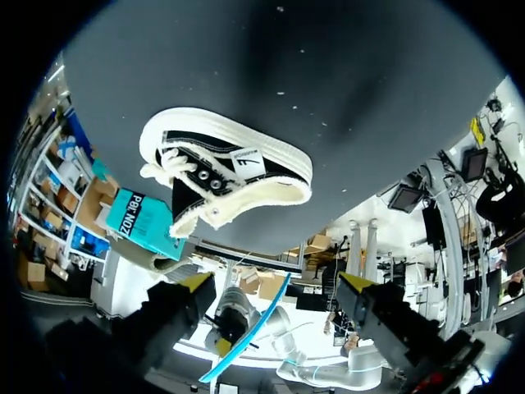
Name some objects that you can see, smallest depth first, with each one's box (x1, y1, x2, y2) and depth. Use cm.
- black and white sneaker: [139, 108, 313, 238]; 17.6 cm
- teal box: [107, 189, 185, 261]; 41.8 cm
- black monitor: [388, 184, 424, 213]; 83.6 cm
- cardboard box: [258, 273, 285, 300]; 167.5 cm
- cardboard box: [240, 278, 261, 295]; 168.7 cm
- cardboard box: [287, 233, 331, 257]; 204.2 cm

